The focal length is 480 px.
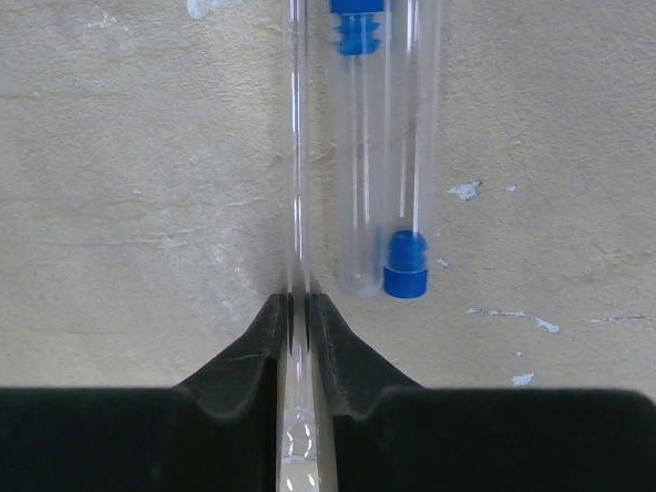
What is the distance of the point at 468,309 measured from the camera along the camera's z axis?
153 millimetres

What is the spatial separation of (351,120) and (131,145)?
61 mm

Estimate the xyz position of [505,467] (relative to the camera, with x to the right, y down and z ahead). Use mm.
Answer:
(12, 14, 32)

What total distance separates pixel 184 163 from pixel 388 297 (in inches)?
2.87

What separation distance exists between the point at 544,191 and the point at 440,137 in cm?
3.4

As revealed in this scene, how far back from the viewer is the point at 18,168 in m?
0.134

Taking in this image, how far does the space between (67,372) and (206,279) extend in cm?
6.6

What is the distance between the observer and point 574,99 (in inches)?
5.02

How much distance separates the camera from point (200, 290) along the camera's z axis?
0.150 metres

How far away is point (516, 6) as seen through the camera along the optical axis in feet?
0.390

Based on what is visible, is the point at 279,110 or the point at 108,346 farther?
the point at 108,346

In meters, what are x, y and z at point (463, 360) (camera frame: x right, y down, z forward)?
(0.045, 0.038, 0.161)

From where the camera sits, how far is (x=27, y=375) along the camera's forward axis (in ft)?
0.539

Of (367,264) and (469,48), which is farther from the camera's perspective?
(367,264)

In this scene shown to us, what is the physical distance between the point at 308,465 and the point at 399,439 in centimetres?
16.1

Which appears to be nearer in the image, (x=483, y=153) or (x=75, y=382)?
(x=483, y=153)

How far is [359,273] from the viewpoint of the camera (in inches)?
5.80

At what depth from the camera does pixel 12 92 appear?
0.413 ft

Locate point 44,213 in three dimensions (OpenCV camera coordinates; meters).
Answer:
(-0.085, -0.010, 0.140)

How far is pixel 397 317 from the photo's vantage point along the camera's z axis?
0.505 feet

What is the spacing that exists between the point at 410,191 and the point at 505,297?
0.047 metres
